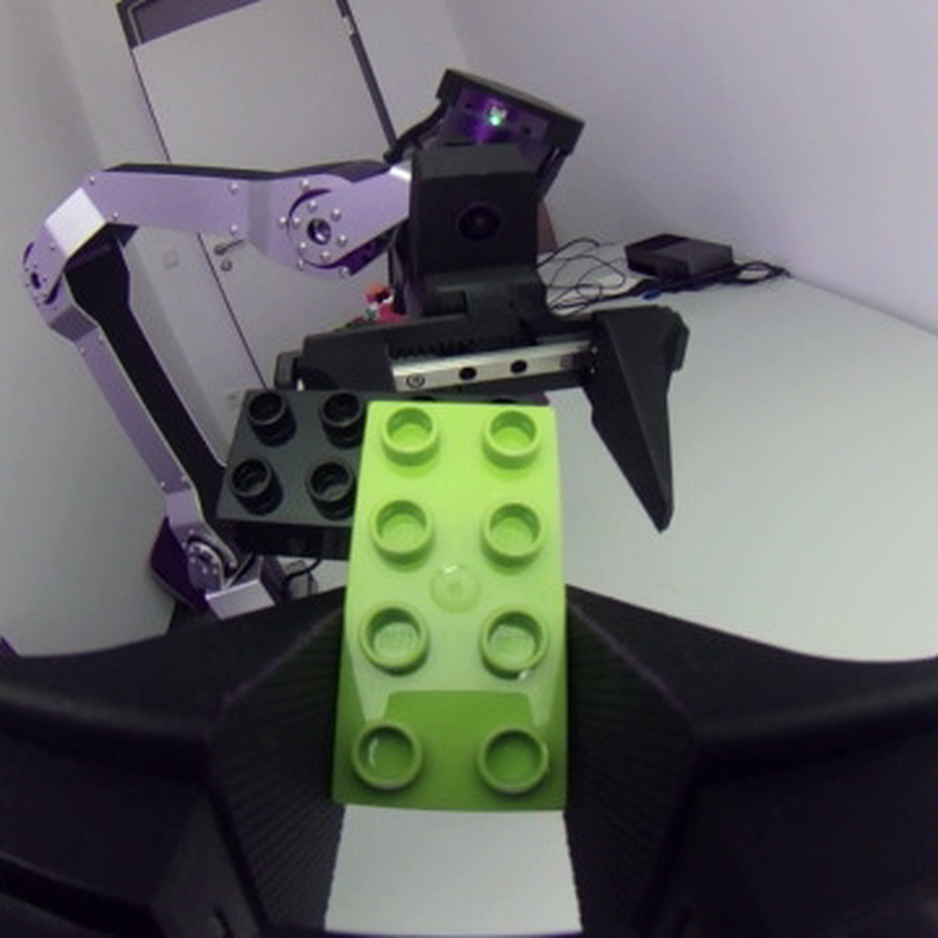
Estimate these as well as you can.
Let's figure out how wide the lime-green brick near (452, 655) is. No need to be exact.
3cm wide.

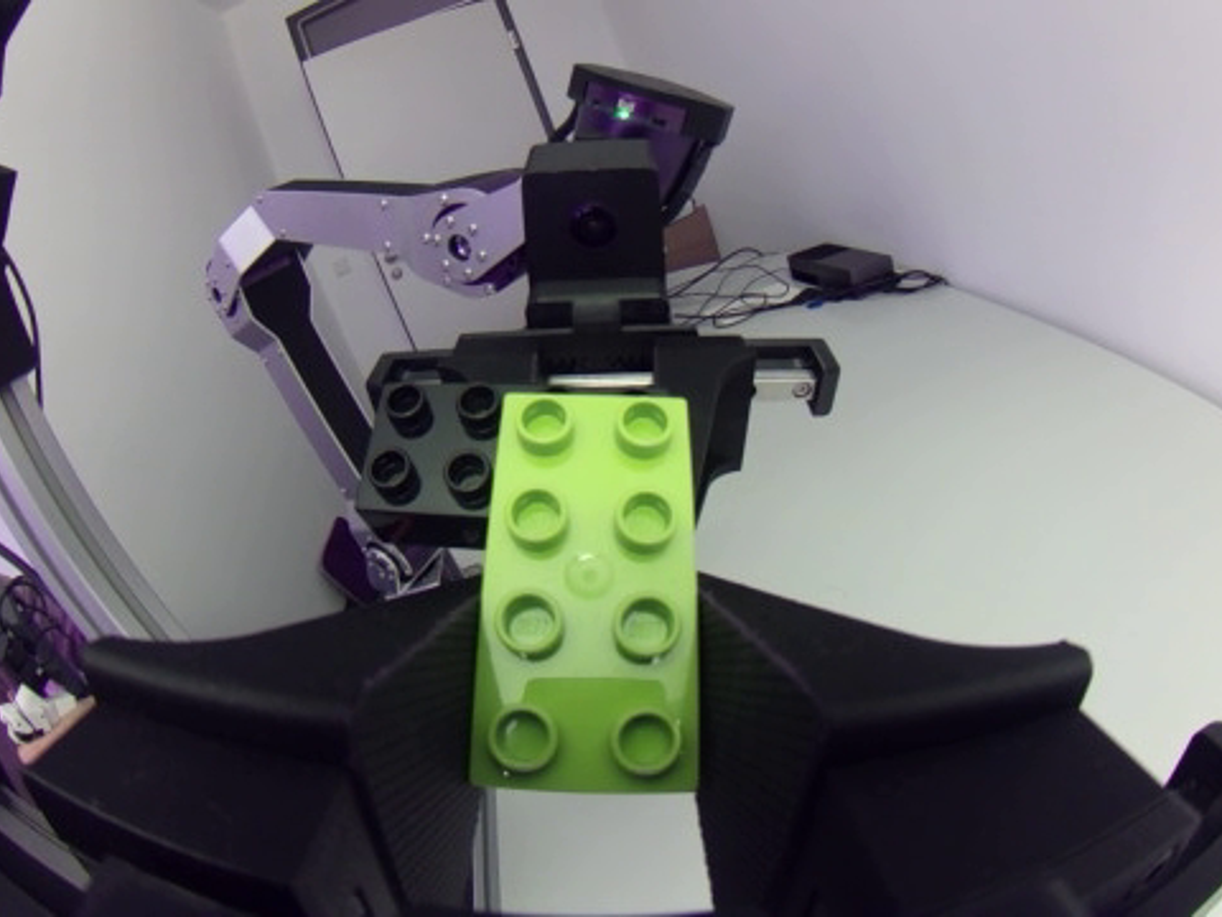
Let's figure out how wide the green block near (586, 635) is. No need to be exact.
3cm wide.

